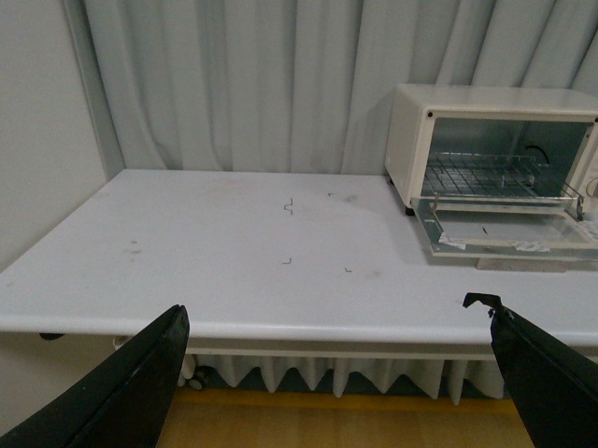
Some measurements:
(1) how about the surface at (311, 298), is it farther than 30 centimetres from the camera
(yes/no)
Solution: Yes
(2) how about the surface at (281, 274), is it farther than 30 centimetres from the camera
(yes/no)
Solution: Yes
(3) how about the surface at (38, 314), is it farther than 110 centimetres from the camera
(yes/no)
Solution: No
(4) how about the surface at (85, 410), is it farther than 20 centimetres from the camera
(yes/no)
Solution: No
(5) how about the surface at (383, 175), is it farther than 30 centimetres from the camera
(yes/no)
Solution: Yes
